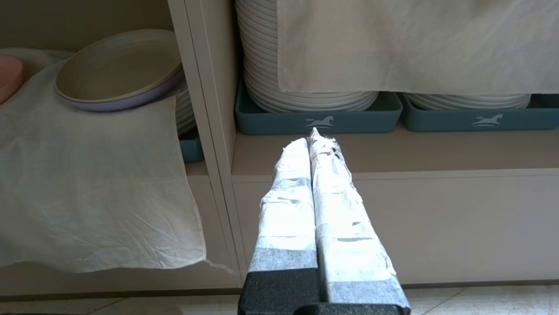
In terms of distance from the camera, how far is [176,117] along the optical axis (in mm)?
433

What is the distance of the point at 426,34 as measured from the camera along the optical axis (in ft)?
1.24

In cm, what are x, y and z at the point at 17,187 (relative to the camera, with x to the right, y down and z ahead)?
(-35.7, 4.0, 42.7)

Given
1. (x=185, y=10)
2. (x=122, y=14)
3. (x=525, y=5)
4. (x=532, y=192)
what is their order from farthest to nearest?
(x=122, y=14), (x=532, y=192), (x=525, y=5), (x=185, y=10)

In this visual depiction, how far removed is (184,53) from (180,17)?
34 mm

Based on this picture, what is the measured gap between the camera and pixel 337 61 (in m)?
0.41

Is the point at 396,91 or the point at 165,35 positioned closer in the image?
the point at 396,91

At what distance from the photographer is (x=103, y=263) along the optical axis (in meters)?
0.51

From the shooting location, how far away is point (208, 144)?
0.40m

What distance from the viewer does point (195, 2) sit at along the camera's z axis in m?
0.28

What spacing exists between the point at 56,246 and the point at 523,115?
0.75m

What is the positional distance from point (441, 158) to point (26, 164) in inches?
22.65

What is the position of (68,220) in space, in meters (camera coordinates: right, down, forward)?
(-0.308, 0.092, 0.456)

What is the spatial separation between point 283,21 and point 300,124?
5.95 inches

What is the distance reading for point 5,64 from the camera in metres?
0.53

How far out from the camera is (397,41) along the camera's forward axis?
39.0cm

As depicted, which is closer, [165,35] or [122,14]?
[165,35]

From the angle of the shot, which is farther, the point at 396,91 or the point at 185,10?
the point at 396,91

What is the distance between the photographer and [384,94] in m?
0.48

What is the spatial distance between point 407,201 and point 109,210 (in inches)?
17.48

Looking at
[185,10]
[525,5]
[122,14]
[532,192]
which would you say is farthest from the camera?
[122,14]

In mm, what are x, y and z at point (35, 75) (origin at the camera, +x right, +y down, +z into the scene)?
(-377, -126, 487)

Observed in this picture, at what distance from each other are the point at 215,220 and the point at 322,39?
1.027 feet
